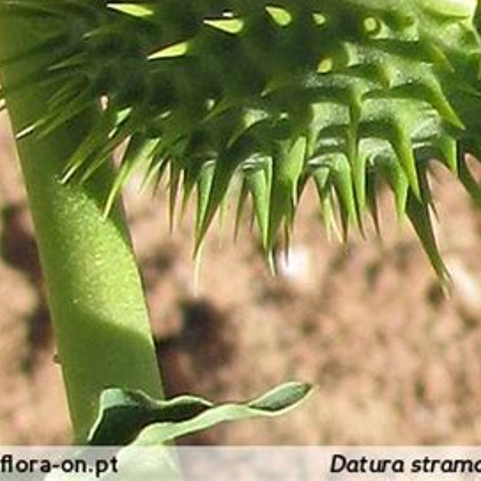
Operator: Distance of the green leaf near 179,414 from the lens, in cm? Tell me briefly.
Robot: 20.5 cm or so.
Operator: What's the camera depth reading for point 469,57, in cm? Answer in a sentence.
Robot: The camera is 21.7 cm from point 469,57.
Operator: please estimate depth for point 345,18
Use cm. Tell me briefly.
Robot: About 21.6 cm.
